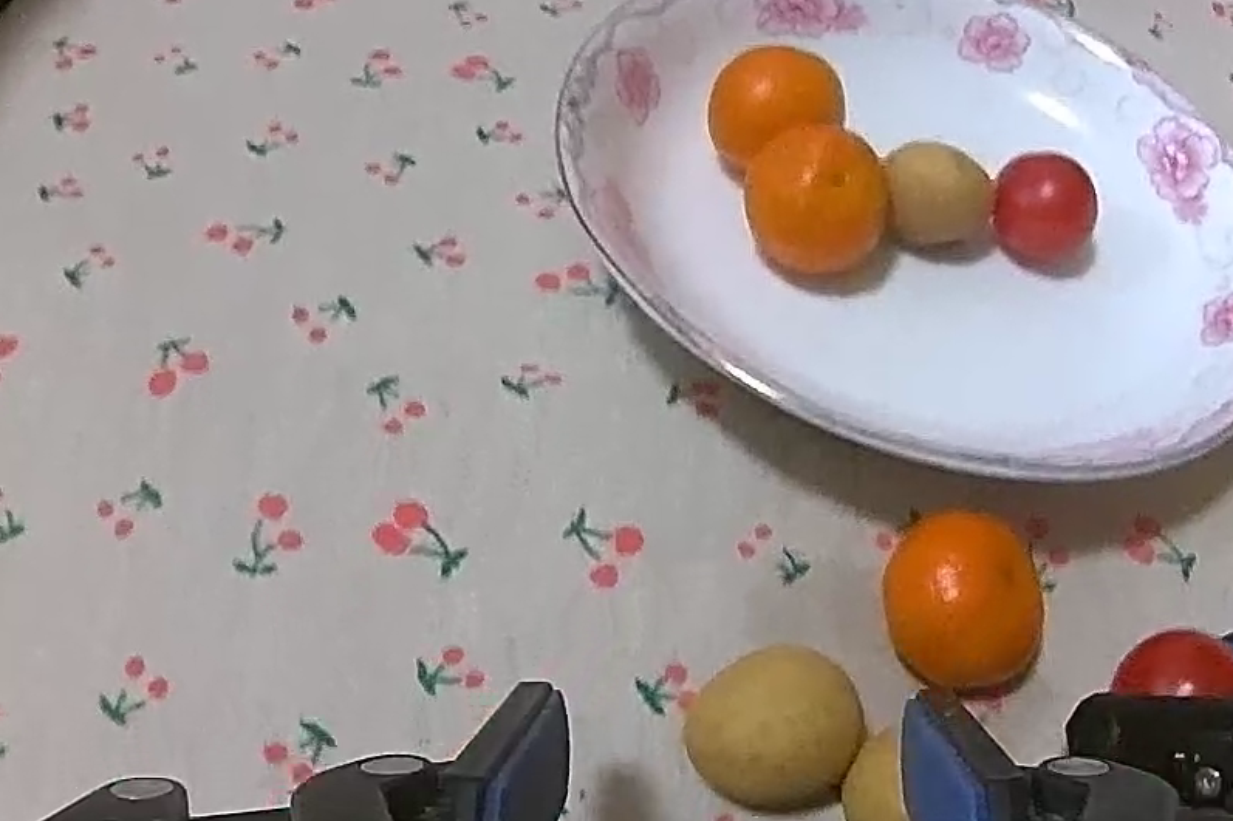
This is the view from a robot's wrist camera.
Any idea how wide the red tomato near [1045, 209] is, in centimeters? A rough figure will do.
3 cm
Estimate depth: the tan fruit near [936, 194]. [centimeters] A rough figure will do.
27 cm
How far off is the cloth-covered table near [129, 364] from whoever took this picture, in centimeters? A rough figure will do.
23 cm
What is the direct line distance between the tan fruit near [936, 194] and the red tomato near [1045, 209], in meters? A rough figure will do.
0.03 m
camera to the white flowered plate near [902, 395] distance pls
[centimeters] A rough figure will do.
26 cm
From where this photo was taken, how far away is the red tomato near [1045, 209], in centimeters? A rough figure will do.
28 cm
